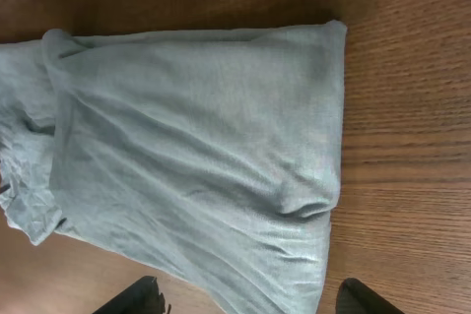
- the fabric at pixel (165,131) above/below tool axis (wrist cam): Up 0.008 m.
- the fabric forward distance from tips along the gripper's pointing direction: 0.139 m.
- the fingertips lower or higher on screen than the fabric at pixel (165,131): Lower.
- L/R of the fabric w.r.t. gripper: Left.
